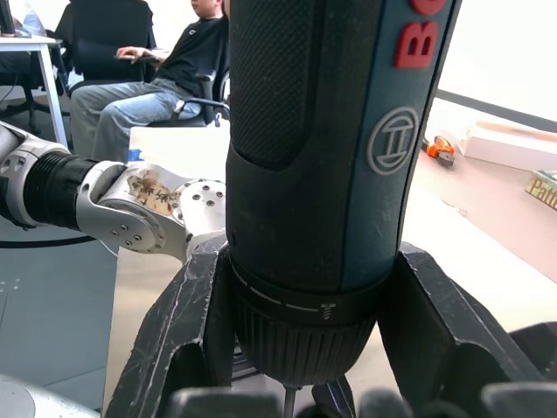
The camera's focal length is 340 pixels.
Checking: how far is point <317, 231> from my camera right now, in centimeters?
6.0 cm
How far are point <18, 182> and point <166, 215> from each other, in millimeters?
107 mm
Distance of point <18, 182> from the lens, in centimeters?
23.5 cm
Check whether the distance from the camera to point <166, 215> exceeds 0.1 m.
Yes
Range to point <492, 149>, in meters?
0.615 m
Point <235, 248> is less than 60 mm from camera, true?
No
